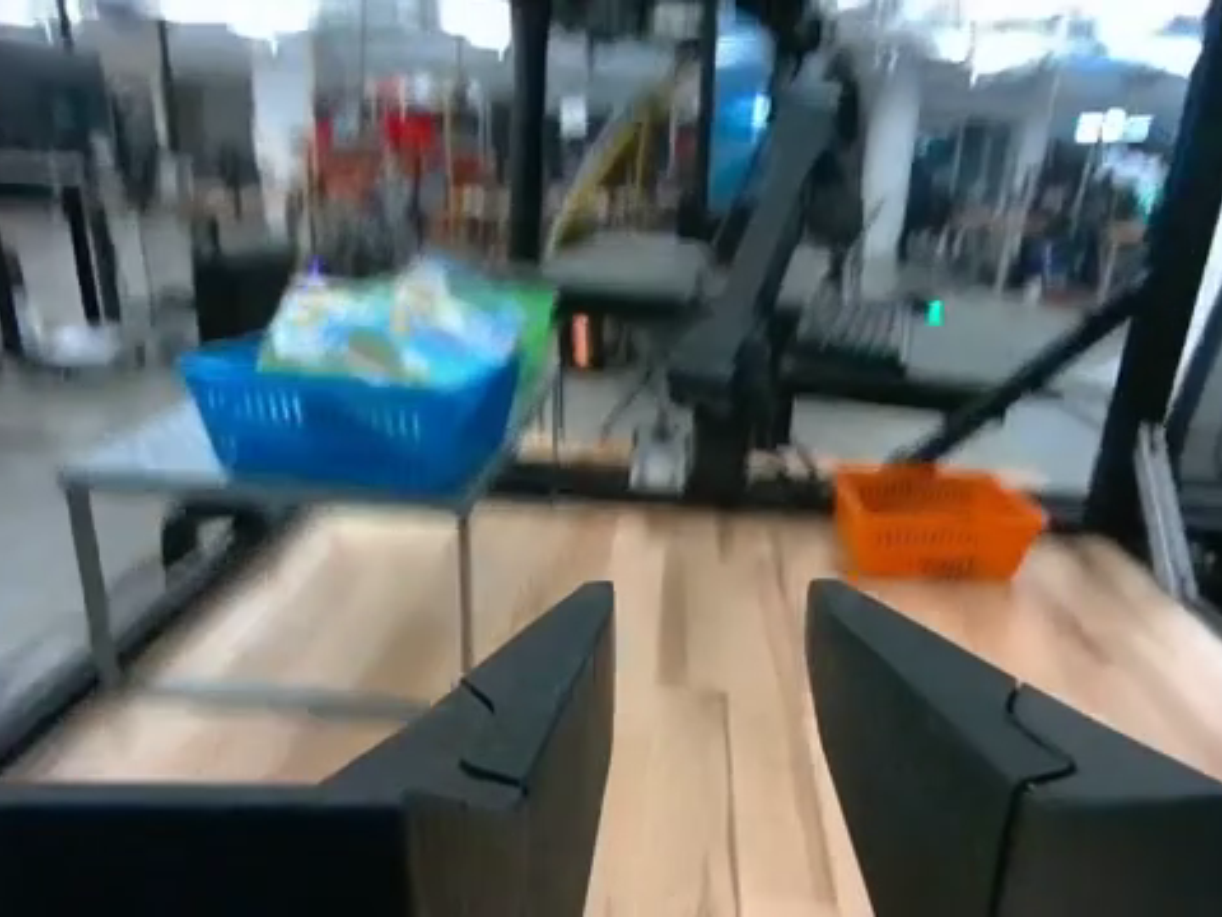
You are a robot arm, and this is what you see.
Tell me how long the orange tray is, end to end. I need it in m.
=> Approx. 0.158 m.
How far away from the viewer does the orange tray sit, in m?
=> Approx. 0.630 m.
